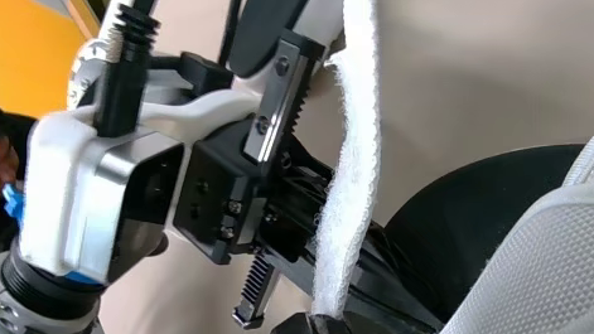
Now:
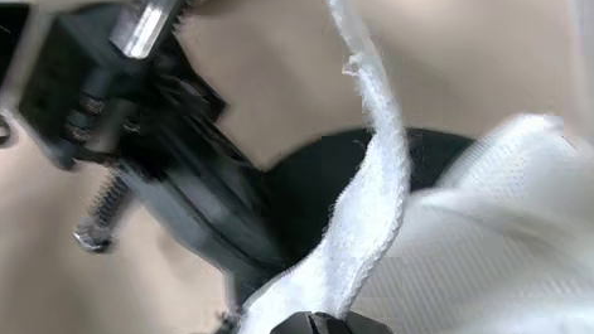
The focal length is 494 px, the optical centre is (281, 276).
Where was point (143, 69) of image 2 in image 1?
[270, 173]
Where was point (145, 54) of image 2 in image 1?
[272, 156]
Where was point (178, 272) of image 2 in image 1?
hidden
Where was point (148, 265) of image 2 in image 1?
hidden
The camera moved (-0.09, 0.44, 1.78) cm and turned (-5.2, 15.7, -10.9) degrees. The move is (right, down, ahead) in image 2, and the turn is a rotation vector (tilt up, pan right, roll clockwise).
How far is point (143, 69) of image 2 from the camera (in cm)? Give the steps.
In image 1: (270, 173)
Lens distortion: small
Corrected for the turn = (270, 173) rotated by (5.2, -15.7, 10.9) degrees = (155, 106)
Parallax in y = 106 - 69 = 37 px
Pixels from centre = 106 - 276 = -170 px
Depth = (focal length * move down - pixels from centre * move ahead) / parallax = (494 * 0.44 - (-170) * 1.78) / 37 = (217.36 - (-302.6)) / 37 = 519.96 / 37 = 14.1 cm
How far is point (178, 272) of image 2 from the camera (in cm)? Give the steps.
In image 1: hidden, so can't triangulate
Depth ~ 22.9 cm
